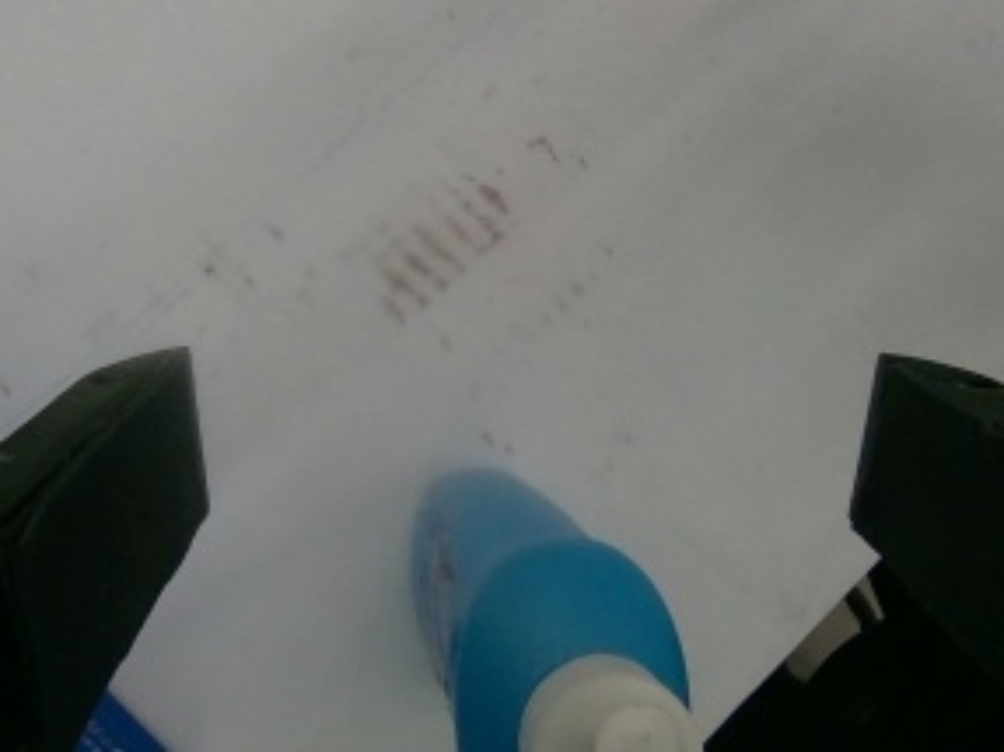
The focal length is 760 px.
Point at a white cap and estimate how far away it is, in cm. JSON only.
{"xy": [603, 708], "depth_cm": 13.0}
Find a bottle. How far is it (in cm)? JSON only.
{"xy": [540, 610], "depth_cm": 15.6}
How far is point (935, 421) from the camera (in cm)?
8.2
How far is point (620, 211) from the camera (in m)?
0.34
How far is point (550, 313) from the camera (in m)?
0.34
